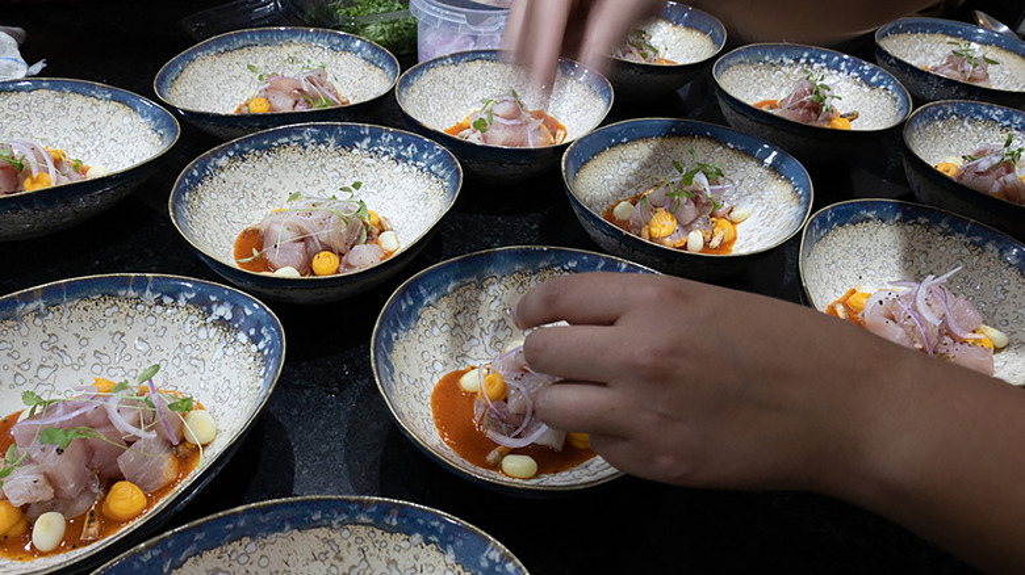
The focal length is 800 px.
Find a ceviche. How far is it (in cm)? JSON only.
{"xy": [924, 320], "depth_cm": 47.3}
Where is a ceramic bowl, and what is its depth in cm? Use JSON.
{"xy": [313, 171], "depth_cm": 53.1}
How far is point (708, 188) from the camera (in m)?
0.546
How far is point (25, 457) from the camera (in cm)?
34.9
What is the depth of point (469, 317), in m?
0.442
